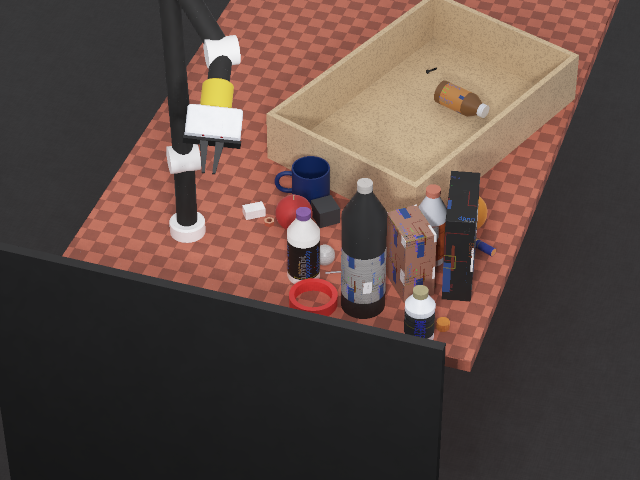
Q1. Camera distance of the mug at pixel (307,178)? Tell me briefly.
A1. About 4.36 m from the camera.

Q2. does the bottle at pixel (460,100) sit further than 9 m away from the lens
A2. no

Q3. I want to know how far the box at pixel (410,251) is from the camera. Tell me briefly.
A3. Looks like 4.01 m.

